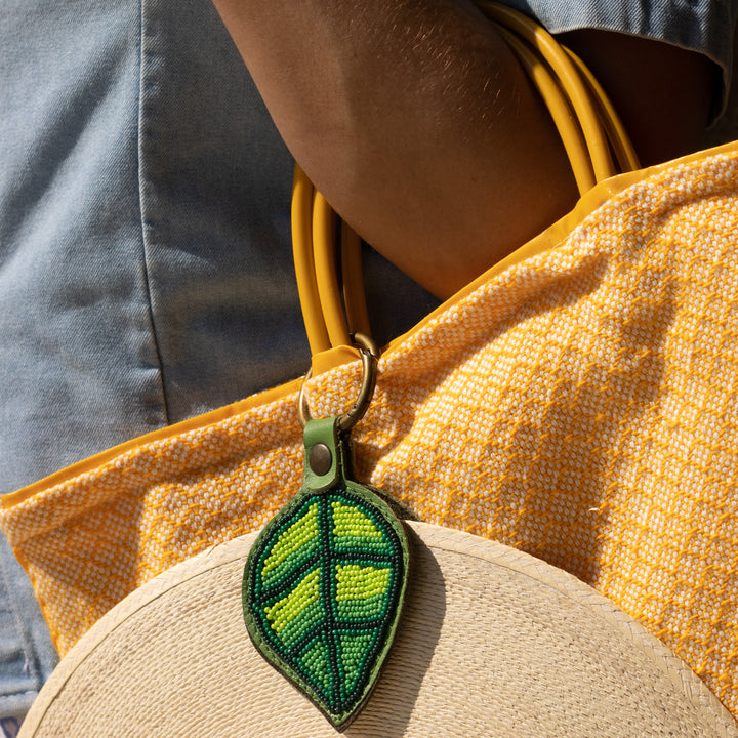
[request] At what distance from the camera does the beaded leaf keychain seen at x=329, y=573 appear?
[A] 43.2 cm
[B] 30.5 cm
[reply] [A] 43.2 cm
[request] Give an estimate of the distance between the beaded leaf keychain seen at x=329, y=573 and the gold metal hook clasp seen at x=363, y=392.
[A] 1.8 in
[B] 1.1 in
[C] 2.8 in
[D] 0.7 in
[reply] [C] 2.8 in
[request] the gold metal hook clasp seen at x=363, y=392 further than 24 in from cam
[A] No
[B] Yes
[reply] [A] No
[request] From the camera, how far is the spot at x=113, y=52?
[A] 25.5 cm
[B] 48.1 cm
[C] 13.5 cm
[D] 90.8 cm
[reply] [B] 48.1 cm
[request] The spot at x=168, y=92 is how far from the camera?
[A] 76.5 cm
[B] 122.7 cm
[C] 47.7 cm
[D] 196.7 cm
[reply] [C] 47.7 cm
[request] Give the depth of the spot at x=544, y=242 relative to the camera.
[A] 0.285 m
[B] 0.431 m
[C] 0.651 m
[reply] [B] 0.431 m
